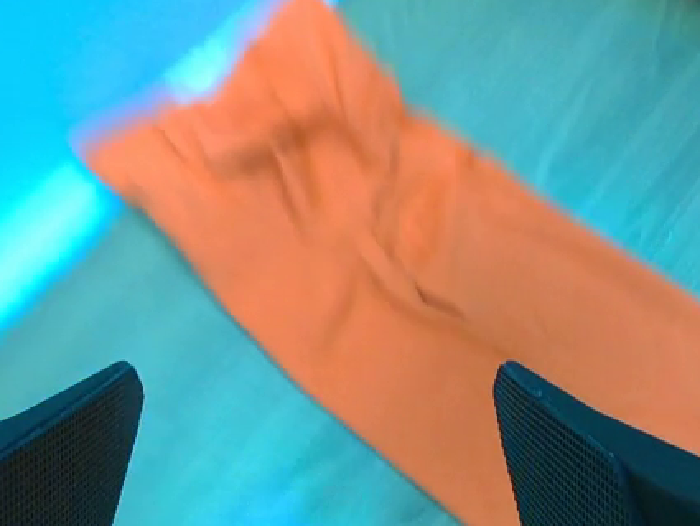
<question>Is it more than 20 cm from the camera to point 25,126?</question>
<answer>yep</answer>
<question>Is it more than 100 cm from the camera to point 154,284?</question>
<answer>nope</answer>
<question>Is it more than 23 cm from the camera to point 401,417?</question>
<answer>yep</answer>
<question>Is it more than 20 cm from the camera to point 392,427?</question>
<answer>yep</answer>
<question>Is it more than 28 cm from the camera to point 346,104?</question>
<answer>yep</answer>
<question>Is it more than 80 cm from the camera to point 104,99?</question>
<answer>nope</answer>
